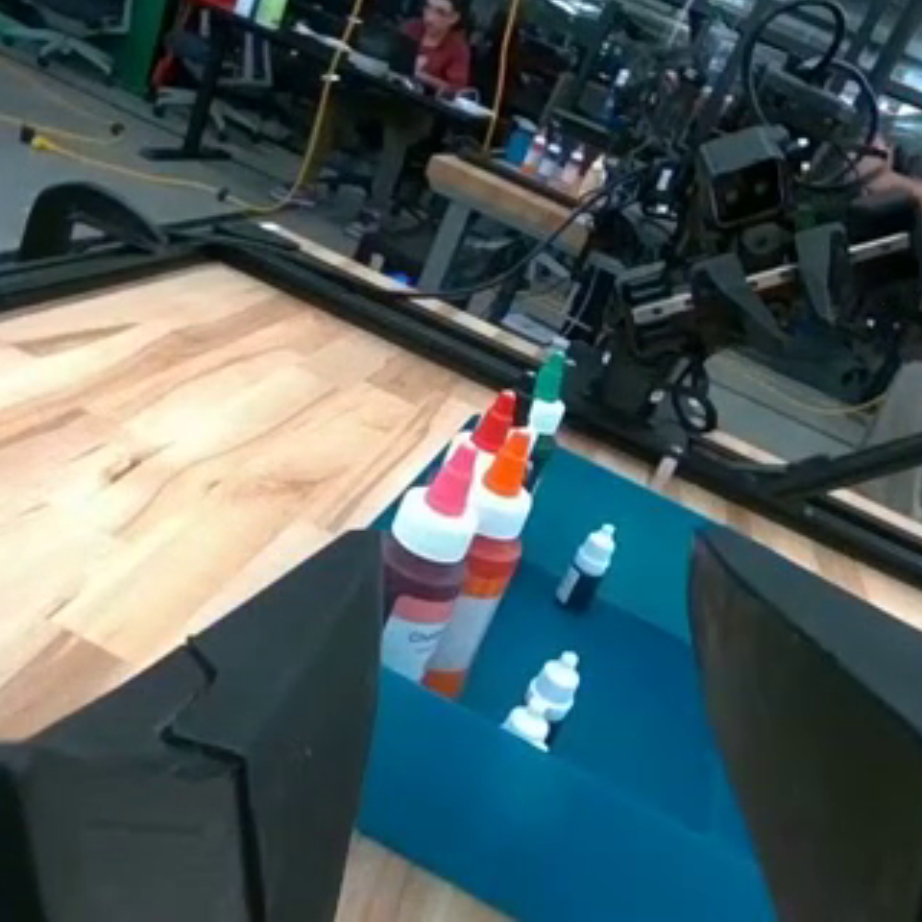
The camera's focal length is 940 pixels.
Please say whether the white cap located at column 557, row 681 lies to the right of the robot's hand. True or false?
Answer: true
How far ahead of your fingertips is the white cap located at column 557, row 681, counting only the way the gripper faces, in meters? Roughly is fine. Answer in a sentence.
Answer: The along-axis distance from the fingertips to the white cap located at column 557, row 681 works out to 0.19 m.
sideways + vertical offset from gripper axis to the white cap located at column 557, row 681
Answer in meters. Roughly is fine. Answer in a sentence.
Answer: To line the gripper up with the white cap located at column 557, row 681 in its own frame, it should move 0.03 m right and 0.15 m down.
